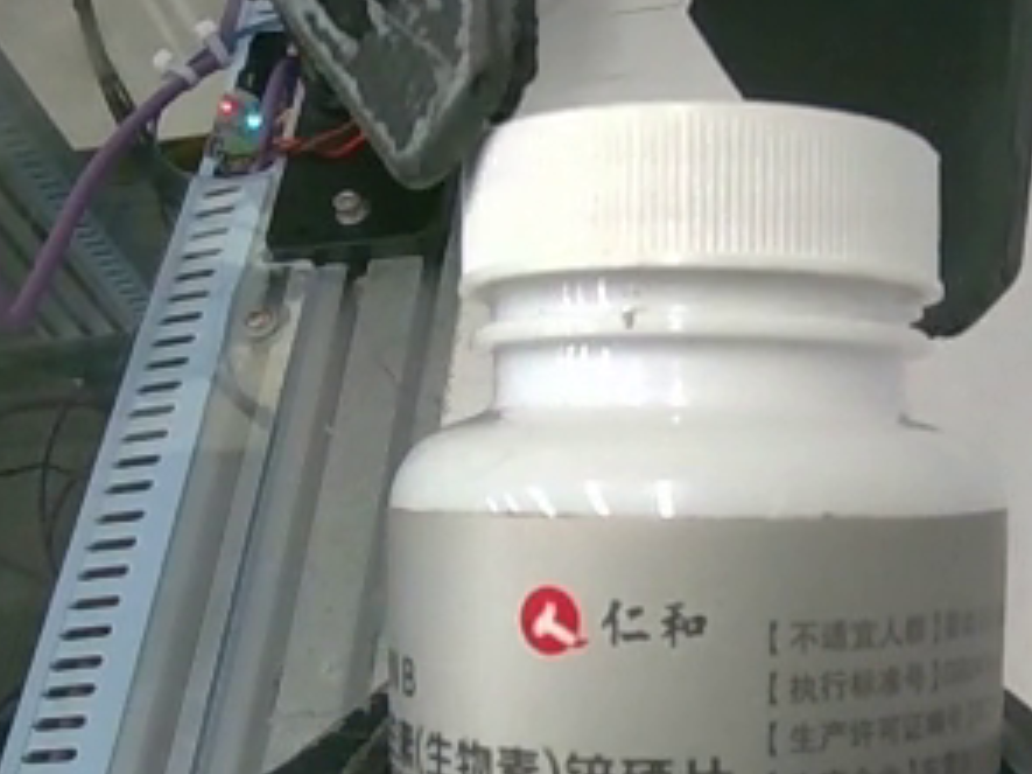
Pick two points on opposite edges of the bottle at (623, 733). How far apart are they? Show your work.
True size ≈ 4.7 cm
Edges: (393, 733), (998, 733)
Size in the image = 998 - 393 = 605 px
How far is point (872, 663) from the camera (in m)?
0.094
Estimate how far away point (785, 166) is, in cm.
9.5
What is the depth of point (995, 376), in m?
0.429
